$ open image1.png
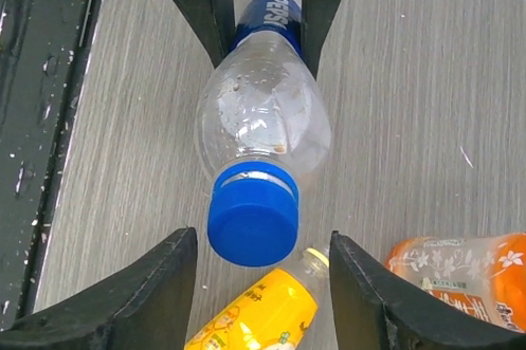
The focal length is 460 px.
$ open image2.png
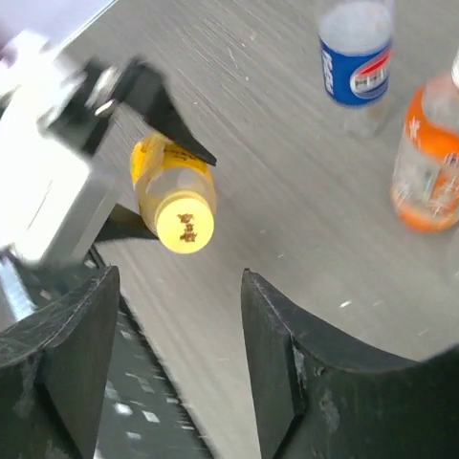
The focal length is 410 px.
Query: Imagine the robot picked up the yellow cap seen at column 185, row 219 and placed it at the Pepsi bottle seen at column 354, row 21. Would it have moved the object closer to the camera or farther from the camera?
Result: farther
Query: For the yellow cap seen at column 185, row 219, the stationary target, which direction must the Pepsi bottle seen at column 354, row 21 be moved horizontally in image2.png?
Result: left
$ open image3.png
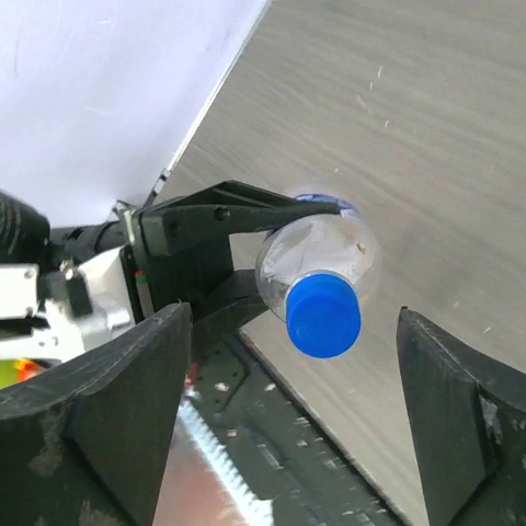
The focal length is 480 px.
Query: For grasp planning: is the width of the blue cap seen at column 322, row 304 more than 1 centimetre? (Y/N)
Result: Y
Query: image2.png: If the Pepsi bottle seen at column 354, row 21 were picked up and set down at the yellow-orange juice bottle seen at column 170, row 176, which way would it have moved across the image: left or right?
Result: left
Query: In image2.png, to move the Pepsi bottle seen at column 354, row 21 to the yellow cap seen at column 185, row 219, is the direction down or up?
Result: down
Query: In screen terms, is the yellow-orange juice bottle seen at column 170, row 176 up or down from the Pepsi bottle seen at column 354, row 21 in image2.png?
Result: down
